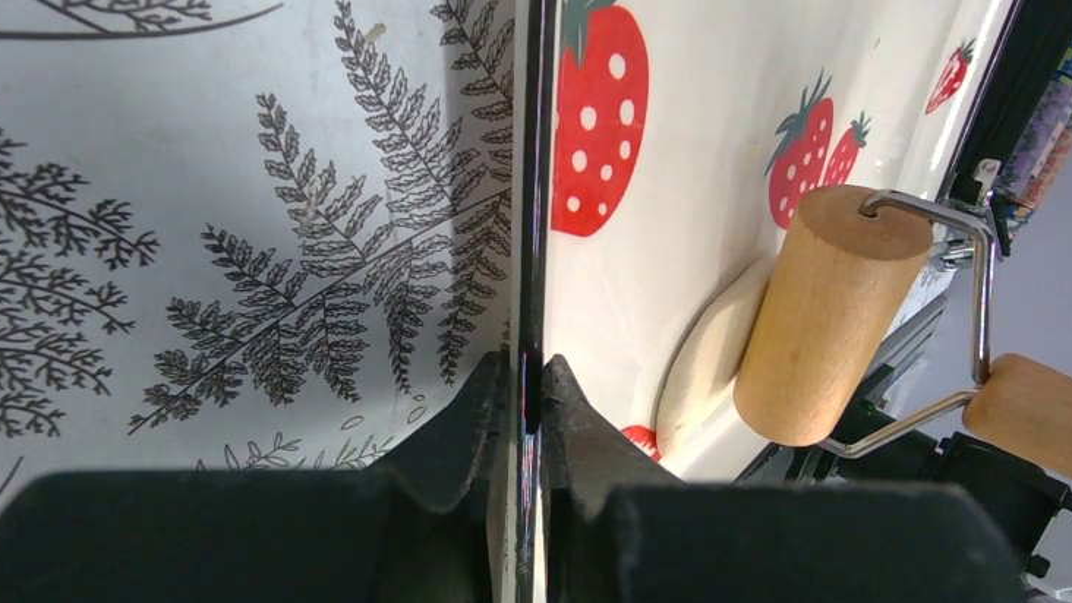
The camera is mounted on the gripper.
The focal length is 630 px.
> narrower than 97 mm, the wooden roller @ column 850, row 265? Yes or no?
yes
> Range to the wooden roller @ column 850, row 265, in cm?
18.8
